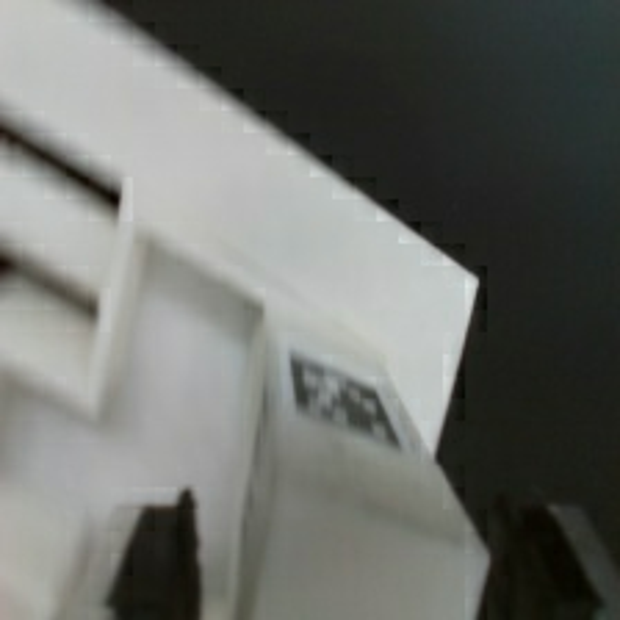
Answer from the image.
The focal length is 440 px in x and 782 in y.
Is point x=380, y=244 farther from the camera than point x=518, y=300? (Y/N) N
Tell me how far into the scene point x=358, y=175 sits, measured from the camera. 142 mm
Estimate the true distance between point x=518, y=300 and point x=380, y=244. 62 mm
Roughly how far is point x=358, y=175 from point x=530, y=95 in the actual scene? 59 mm
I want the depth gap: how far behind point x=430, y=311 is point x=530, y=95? 21 mm
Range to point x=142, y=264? 131 mm
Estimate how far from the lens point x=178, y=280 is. 135 mm
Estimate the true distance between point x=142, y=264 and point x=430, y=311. 85 mm
